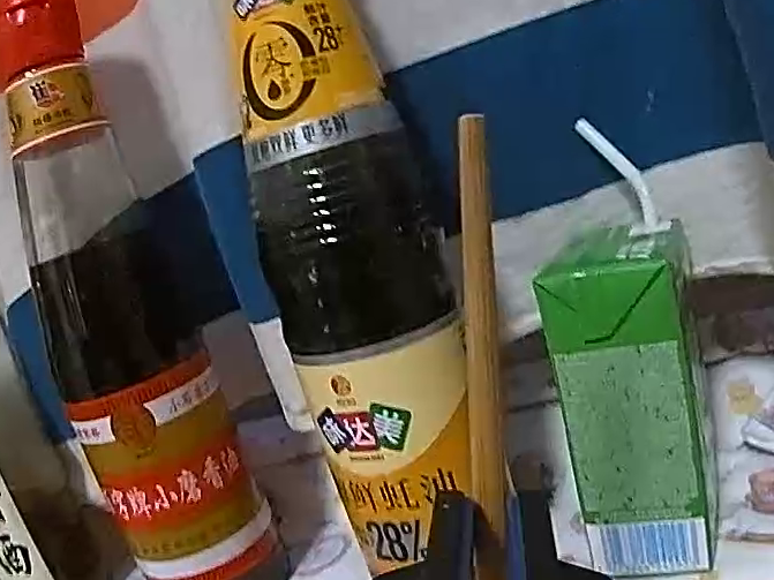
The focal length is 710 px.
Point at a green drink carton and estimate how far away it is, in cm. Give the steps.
Position in the image: (613, 298)
Endpoints: (562, 410), (703, 394)
Apparent span = √((703 - 562)² + (410 - 394)²) = 142 px
Actual span ≈ 4.3 cm
Depth = focal length · actual span / apparent span = 710 · 4.3 / 142 = 21.5 cm
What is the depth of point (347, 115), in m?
0.195
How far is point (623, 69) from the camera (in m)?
0.232
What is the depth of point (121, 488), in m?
0.234
